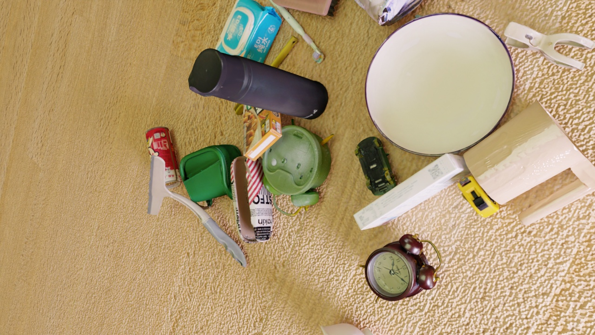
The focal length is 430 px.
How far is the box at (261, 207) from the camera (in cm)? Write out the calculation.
Edges: (242, 156), (252, 243)
Physical span parallel to the image plane ≈ 16.1 cm
Apparent span = √((252 − 242)² + (243 − 156)²) = 88 px
Distance = focal length × physical span ÷ apparent span = 430 × 16.1 ÷ 88 = 78.7 cm
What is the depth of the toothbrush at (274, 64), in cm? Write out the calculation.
Edges: (295, 37), (235, 113)
Physical span parallel to the image plane ≈ 18.3 cm
Apparent span = √((295 − 235)² + (113 − 37)²) = 97 px
Distance = focal length × physical span ÷ apparent span = 430 × 18.3 ÷ 97 = 81.1 cm
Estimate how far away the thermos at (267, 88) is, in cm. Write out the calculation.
Edges: (192, 68), (327, 105)
Physical span parallel to the image plane ≈ 21.6 cm
Apparent span = √((327 − 192)² + (105 − 68)²) = 140 px
Distance = focal length × physical span ÷ apparent span = 430 × 21.6 ÷ 140 = 66.3 cm
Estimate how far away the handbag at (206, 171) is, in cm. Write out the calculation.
Edges: (185, 156), (240, 155)
Physical span parallel to the image plane ≈ 11.1 cm
Apparent span = √((240 − 185)² + (156 − 155)²) = 55 px
Distance = focal length × physical span ÷ apparent span = 430 × 11.1 ÷ 55 = 86.8 cm
